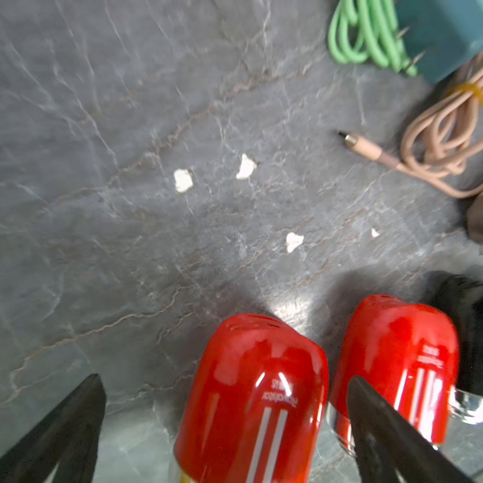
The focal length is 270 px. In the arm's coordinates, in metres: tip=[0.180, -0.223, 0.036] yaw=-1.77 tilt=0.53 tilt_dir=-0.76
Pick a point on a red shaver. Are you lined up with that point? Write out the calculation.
Red shaver: at (252, 376)
Spot straight below the gripper: (227, 391)
Gap right in the image ≈ 0.007 m
Gap up in the image ≈ 0.006 m
Image right, in the arm's axes = (cos(yaw), sin(yaw)) = (cos(-1.77), sin(-1.77)) = (-0.198, -0.980)
Image up, in the arm's axes = (-sin(yaw), cos(yaw)) = (0.980, -0.198)
Move = gap right × image right + gap up × image up = 0.007 × (-0.198, -0.980) + 0.006 × (0.980, -0.198) = (0.004, -0.008) m
New position = tip + move = (0.180, -0.223) + (0.004, -0.008) = (0.184, -0.231) m
Distance to move = √(0.004² + (-0.008)²) = 0.009 m
Lined up (within 0.02 m)? 0.009 < 0.02, so yes
